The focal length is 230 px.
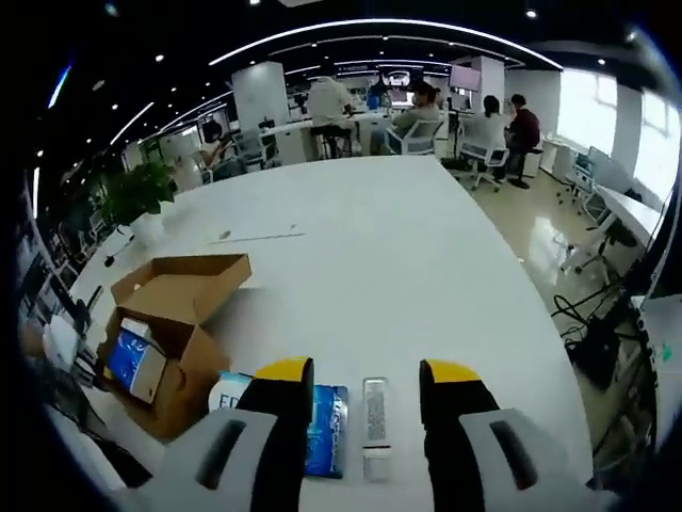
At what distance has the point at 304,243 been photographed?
1.563ft

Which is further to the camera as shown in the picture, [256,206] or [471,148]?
[471,148]

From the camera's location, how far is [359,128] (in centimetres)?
260.9

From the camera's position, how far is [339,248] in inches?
17.85

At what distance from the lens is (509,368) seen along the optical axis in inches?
8.96

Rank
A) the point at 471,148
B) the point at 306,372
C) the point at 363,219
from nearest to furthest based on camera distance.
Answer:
the point at 306,372, the point at 363,219, the point at 471,148

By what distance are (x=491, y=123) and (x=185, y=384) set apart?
10.237 feet

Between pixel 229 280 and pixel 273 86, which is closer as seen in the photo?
pixel 229 280

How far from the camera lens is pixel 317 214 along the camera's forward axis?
1.869 feet

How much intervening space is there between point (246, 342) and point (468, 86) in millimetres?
3665

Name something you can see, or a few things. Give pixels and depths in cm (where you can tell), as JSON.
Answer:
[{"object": "slim white tube", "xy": [373, 411], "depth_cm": 18.5}, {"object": "blue-and-white wet-wipe pack", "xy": [328, 432], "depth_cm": 16.1}, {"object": "potted plant", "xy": [140, 192]}]

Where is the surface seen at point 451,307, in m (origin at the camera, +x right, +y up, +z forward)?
(0.141, -0.072, 0.319)

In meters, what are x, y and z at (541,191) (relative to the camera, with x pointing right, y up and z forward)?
(2.952, 1.119, 2.615)

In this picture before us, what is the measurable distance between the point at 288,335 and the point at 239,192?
741 mm

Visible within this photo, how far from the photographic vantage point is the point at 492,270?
36.8cm

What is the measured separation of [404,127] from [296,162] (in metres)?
1.656

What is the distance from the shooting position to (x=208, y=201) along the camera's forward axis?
0.796 m

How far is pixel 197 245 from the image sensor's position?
526mm
